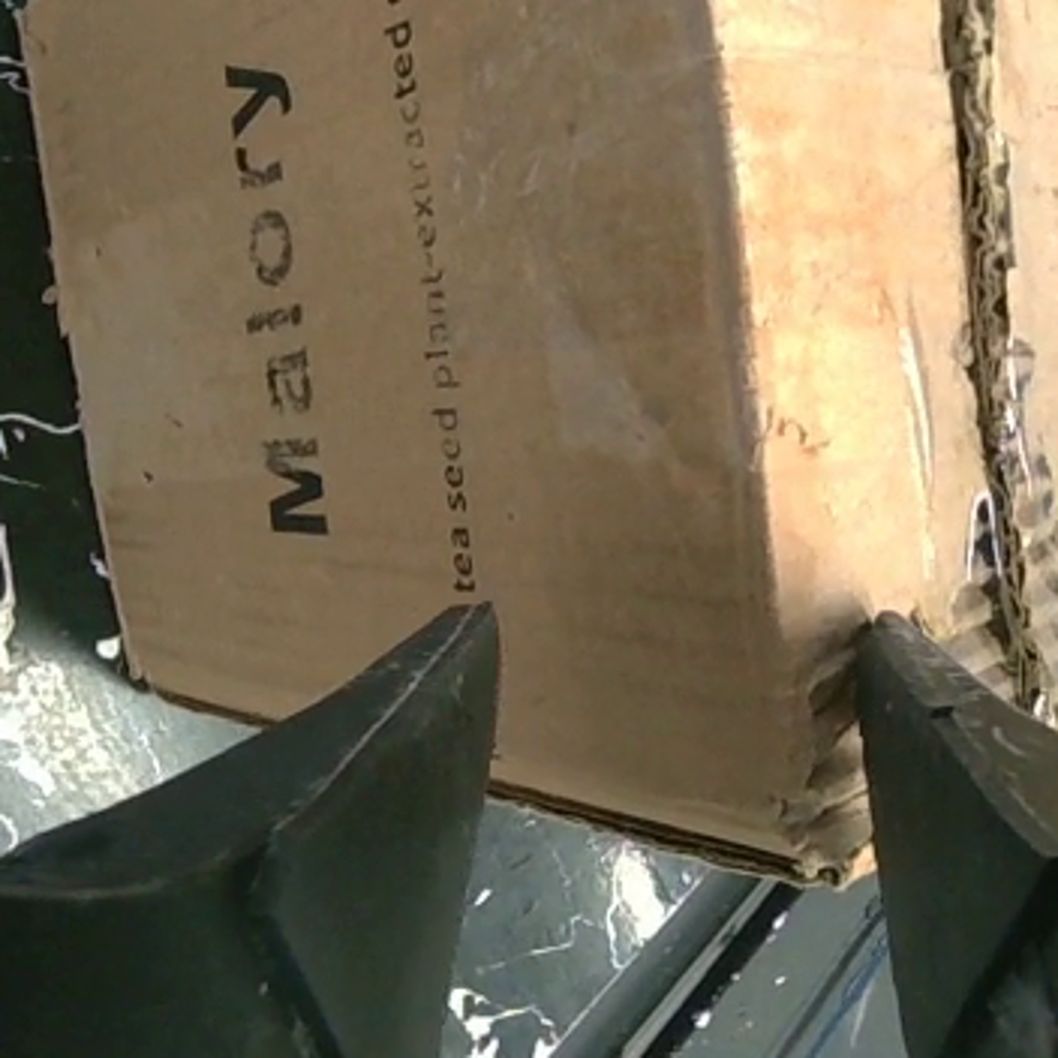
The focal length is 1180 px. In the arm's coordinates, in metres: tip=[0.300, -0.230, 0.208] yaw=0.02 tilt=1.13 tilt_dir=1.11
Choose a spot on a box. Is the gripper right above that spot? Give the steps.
Box: at (497, 118)
Where the gripper would land: (671, 634)
Error right in the picture ~ -0.017 m
Error up in the picture ~ 0.067 m
Picture right, in the arm's axes = (cos(yaw), sin(yaw)) = (cos(0.02), sin(0.02)) = (1.000, 0.020)
Picture up, in the arm's axes = (-sin(yaw), cos(yaw)) = (-0.020, 1.000)
Move = error right * picture right + error up * picture up = -0.017 * (1.000, 0.020) + 0.067 * (-0.020, 1.000) = (-0.018, 0.067) m
Goal = tip + move = (0.300, -0.230) + (-0.018, 0.067) = (0.282, -0.163) m
Length of the move = sqrt((-0.018)**2 + 0.067**2) = 0.069 m
Lined up (within 0.02 m)? 0.069 >= 0.02, so no
